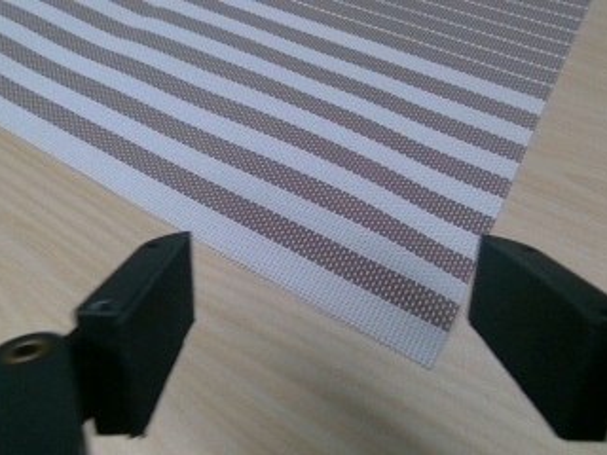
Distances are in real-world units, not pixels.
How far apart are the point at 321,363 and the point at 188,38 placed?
19.5 centimetres

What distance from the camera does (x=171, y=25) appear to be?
9.54 inches

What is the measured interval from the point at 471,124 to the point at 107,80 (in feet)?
0.627

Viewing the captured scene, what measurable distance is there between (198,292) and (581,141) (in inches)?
7.42

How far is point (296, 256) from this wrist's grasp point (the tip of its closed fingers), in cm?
5.6

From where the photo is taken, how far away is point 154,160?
0.192 metres

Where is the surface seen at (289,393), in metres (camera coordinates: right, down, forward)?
(-0.005, 0.057, 0.142)

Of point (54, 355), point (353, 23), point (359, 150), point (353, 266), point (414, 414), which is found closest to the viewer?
point (54, 355)

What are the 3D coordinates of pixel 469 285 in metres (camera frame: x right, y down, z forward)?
(0.064, 0.023, 0.162)

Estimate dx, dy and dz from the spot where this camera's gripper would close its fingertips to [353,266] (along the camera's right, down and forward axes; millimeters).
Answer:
(14, 9, 53)

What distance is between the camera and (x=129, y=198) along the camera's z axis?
181 mm

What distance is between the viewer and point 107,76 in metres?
0.220

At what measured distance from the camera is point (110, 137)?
0.199 m

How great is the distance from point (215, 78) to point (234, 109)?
0.086 feet

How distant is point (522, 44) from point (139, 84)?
21.2 cm

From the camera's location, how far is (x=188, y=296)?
92 mm

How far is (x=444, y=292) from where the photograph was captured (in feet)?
0.524

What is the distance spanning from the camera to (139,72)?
8.73 inches

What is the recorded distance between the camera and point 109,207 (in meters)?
0.179

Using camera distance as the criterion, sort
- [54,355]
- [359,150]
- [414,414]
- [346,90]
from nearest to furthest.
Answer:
[54,355], [414,414], [359,150], [346,90]

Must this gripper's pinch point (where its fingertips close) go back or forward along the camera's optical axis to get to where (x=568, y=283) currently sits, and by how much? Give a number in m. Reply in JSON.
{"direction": "back", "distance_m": 0.037}

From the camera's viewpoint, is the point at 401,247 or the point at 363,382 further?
the point at 401,247

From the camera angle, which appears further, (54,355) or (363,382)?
(363,382)

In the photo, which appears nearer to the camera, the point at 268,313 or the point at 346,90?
the point at 268,313

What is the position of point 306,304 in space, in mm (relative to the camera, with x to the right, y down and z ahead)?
(1, 29, 158)

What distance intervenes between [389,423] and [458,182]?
0.105 metres

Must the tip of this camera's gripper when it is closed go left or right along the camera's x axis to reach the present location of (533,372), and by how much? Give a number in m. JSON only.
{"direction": "right", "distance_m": 0.038}
